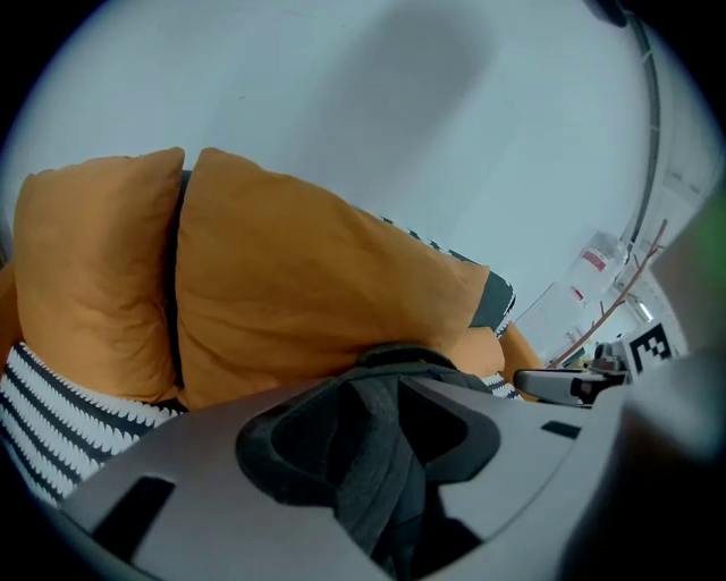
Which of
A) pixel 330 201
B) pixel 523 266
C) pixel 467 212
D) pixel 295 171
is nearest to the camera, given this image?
pixel 330 201

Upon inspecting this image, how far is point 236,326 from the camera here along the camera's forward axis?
0.164m

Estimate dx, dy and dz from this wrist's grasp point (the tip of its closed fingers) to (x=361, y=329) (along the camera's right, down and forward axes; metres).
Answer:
(-0.012, -0.010, 0.086)

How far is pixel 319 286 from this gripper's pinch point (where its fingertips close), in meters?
0.103

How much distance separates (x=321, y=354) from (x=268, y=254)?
0.131 metres

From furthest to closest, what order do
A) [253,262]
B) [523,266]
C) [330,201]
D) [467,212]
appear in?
[523,266] > [467,212] > [330,201] > [253,262]

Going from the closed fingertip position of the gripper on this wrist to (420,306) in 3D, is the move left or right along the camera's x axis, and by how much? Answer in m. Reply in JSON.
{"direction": "right", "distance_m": 0.061}

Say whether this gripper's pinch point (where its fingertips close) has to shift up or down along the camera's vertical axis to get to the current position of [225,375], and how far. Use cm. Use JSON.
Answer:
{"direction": "down", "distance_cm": 5.1}

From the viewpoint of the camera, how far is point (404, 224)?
0.348m

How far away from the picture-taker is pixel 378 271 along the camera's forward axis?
0.610ft

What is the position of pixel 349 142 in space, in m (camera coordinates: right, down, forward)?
(-0.025, -0.245, 0.226)

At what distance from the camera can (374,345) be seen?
210 millimetres

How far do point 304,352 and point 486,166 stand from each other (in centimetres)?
50.0

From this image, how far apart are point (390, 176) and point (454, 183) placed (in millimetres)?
146

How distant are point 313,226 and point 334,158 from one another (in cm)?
17.1

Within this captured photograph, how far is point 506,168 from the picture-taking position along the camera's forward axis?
0.287m

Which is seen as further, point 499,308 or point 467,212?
point 499,308

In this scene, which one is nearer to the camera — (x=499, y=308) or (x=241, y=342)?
(x=241, y=342)

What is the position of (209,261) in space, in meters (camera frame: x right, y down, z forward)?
(-0.164, -0.033, 0.142)

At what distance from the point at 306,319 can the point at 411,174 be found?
31.1 cm

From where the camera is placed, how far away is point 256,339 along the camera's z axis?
0.173m

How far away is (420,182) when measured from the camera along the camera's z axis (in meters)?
0.294

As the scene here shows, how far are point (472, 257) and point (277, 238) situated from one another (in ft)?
1.695

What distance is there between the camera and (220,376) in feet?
0.547

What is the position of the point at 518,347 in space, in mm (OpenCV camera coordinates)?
(631, 226, 547)

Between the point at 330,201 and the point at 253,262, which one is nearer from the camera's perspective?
the point at 253,262

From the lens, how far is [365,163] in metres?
0.255
